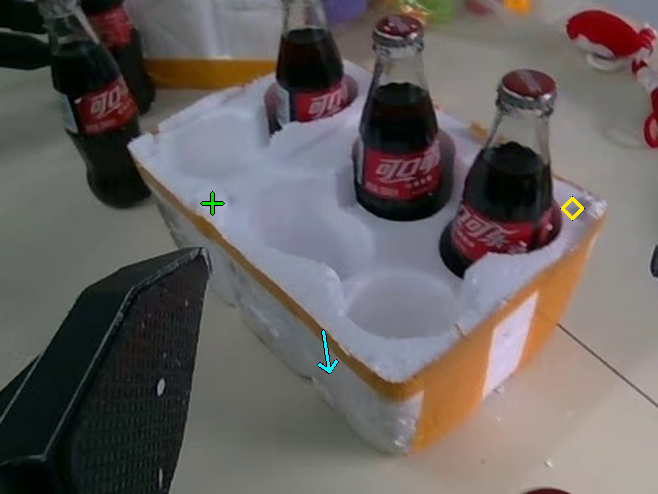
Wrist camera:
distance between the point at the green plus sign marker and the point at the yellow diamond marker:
0.200 m
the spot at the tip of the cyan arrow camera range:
0.332 m
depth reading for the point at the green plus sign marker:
0.371 m
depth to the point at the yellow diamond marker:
0.344 m
